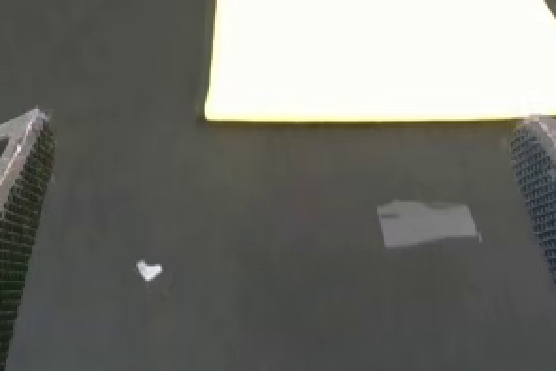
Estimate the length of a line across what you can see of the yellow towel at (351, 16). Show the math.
True span ≈ 28.6 cm
Opposite edges: (215, 16), (551, 16)
Apparent span = 551 - 215 = 336 px
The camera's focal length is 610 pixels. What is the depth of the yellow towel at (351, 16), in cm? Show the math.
Distance from the camera = focal length * true span / apparent span = 610 * 28.6 / 336 = 51.9 cm
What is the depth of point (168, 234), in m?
0.398
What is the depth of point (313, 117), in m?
0.456
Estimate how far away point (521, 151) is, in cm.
11.8
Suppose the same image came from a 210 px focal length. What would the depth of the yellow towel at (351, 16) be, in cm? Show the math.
Distance from the camera = focal length * true span / apparent span = 210 * 28.6 / 336 = 17.9 cm
